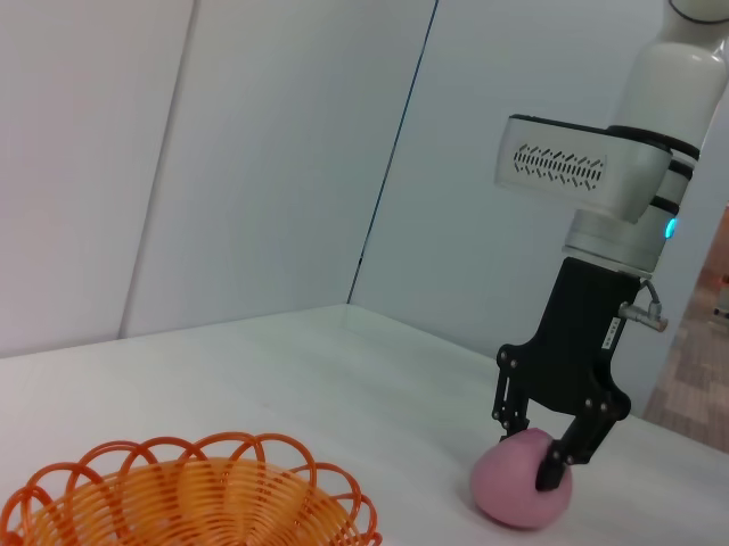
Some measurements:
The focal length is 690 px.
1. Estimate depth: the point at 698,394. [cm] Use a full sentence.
Relative to the camera, the point at 698,394 sits at a depth of 384.9 centimetres.
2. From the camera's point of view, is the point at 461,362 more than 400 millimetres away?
yep
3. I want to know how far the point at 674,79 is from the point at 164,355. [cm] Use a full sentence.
The point at 674,79 and the point at 164,355 are 41.2 centimetres apart.
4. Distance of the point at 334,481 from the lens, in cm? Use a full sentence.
In camera coordinates, the point at 334,481 has a depth of 43.4 centimetres.
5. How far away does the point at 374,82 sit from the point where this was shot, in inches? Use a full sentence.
The range from the camera to the point at 374,82 is 30.9 inches.
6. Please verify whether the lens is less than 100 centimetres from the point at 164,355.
yep
